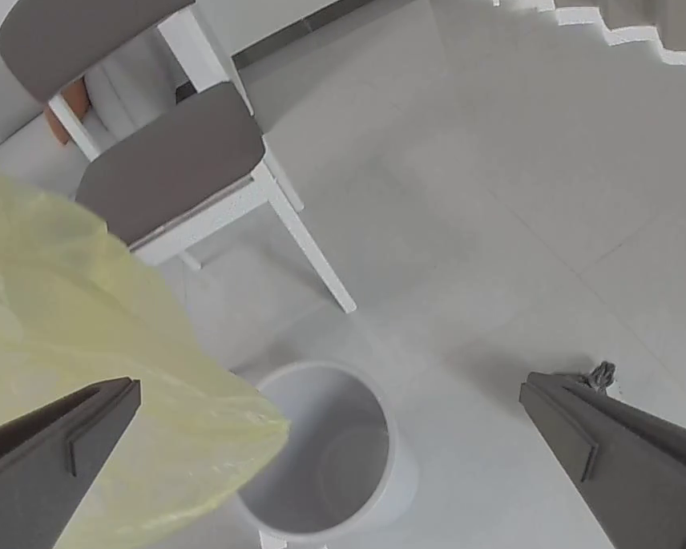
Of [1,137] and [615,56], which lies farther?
[1,137]

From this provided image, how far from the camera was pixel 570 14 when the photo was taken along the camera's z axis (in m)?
1.177

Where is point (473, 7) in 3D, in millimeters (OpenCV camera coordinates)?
(564, -1081, 1459)

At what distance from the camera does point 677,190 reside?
722 millimetres

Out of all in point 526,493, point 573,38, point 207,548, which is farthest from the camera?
point 573,38

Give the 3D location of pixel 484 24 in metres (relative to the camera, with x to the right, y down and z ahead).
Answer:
(0.555, -0.921, 1.347)

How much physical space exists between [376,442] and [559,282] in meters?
0.434

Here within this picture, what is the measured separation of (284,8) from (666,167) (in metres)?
1.780

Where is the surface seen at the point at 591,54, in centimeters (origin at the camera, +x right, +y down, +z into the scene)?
(76.9, -62.3, 103.1)

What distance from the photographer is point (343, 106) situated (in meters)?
1.354

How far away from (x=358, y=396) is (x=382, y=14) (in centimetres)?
180.6

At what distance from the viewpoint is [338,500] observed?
66.8 centimetres

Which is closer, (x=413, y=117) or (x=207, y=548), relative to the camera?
(x=207, y=548)

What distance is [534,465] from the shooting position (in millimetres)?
601

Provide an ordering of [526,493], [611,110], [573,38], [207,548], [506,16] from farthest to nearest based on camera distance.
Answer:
[506,16]
[573,38]
[611,110]
[207,548]
[526,493]

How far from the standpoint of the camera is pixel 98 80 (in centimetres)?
104.5

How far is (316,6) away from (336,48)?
0.368m

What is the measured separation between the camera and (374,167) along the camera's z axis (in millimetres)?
1110

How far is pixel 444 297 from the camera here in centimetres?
82.0

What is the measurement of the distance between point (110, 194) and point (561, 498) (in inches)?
33.56

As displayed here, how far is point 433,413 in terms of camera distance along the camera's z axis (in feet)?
2.322

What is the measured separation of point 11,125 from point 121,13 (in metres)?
1.339

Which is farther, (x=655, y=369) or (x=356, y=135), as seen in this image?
(x=356, y=135)
